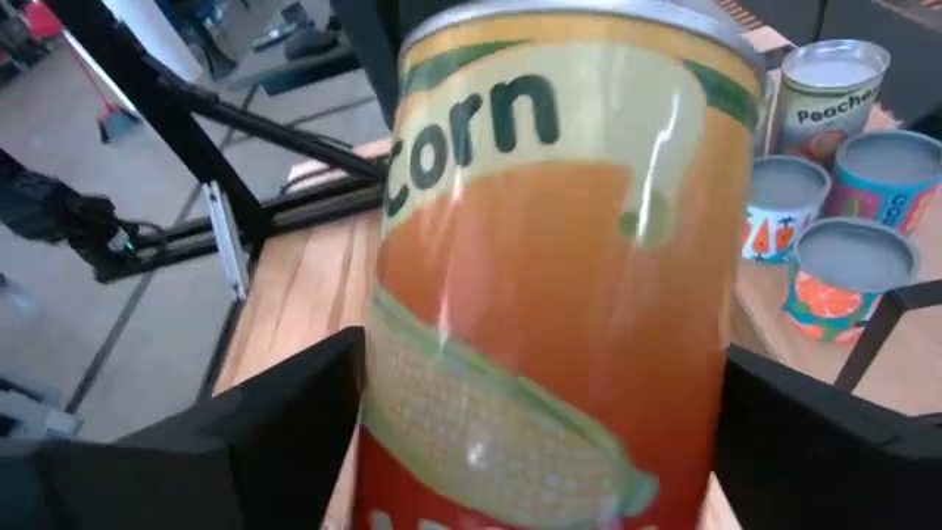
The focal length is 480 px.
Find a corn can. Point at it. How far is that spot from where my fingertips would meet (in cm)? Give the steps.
Where the fingertips would meet: at (523, 350), depth ≈ 10.9 cm
Corn can: at (570, 156), depth ≈ 6.8 cm
Ahead = object depth − fingertip depth = 6.8 − 10.9 = -4.1 cm
Right of the fingertips ≈ 0.3 cm
Down from the fingertips ≈ -3.4 cm
Distance = √(ahead² + right² + down²) = √((-4.1)² + 0.3² + (-3.4)²) = 5.3 cm
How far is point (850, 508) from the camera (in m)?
0.062
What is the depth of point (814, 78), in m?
0.362
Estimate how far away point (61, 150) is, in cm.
323.8
